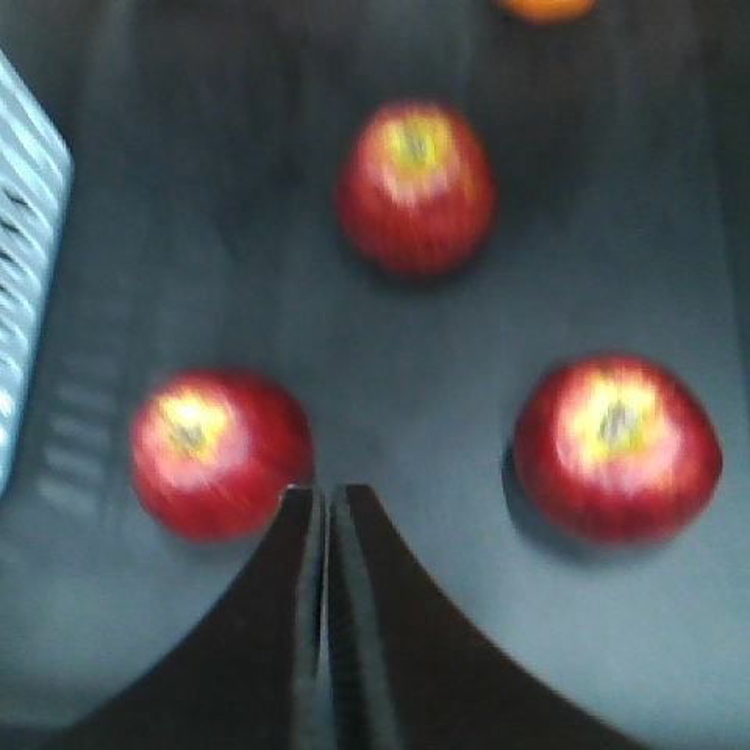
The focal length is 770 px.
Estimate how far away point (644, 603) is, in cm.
32.2
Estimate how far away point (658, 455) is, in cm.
27.1
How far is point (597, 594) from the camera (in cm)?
32.7
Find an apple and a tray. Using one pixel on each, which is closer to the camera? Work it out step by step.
Apple: pixel (614, 444), depth ≈ 27.4 cm
Tray: pixel (646, 132), depth ≈ 39.3 cm
Depths: 27.4 < 39.3
Answer: apple
